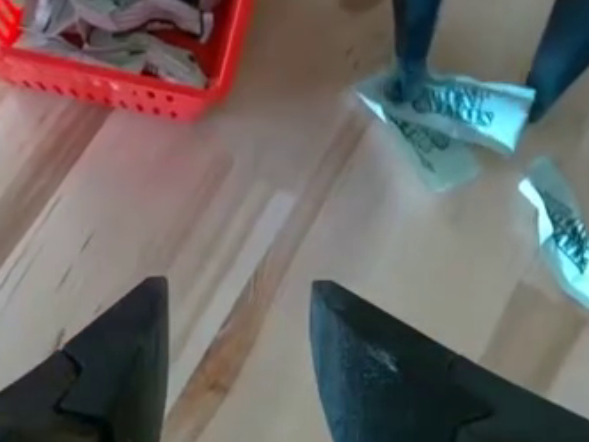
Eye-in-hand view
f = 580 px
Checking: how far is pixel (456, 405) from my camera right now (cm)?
7 centimetres
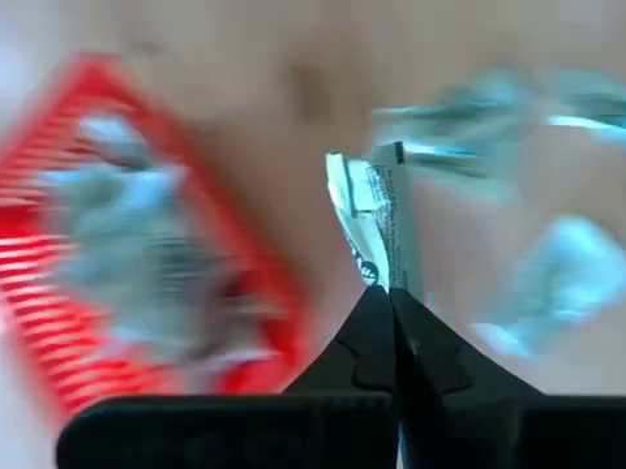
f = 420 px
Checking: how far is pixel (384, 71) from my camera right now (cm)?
19 centimetres
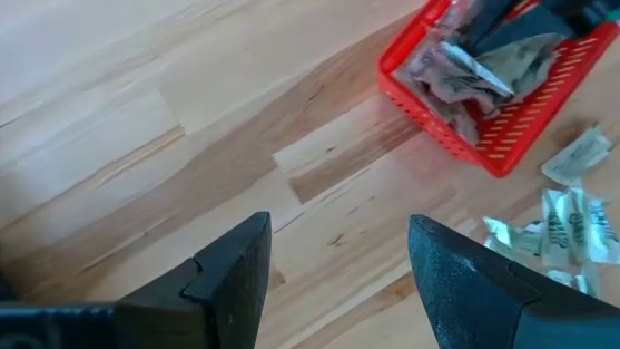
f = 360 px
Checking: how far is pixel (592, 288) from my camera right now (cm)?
29 centimetres
